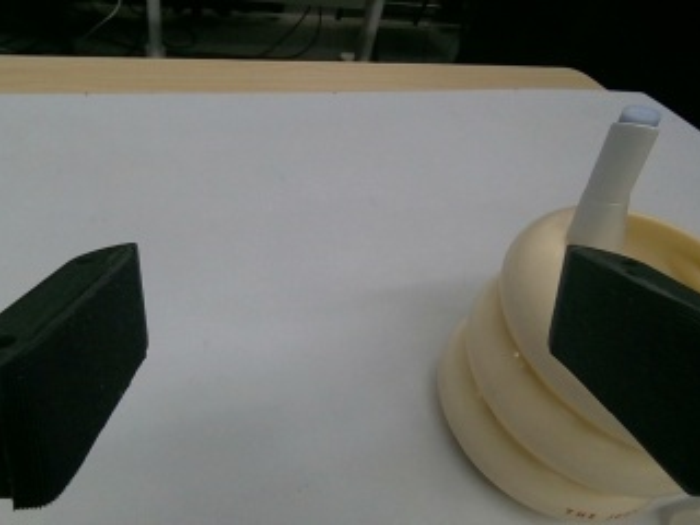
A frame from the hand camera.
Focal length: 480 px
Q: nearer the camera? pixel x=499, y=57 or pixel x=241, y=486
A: Of pixel x=499, y=57 and pixel x=241, y=486, nearest the camera position is pixel x=241, y=486.
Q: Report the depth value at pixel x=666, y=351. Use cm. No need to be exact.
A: From where the picture was taken, pixel x=666, y=351 is about 8 centimeters away.
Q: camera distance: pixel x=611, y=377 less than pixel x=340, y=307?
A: yes
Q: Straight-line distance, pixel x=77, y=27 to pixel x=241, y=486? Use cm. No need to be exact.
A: The actual distance between pixel x=77, y=27 and pixel x=241, y=486 is close to 169 centimeters.
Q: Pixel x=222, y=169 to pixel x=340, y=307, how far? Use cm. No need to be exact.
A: The Euclidean distance from pixel x=222, y=169 to pixel x=340, y=307 measures 13 centimeters.
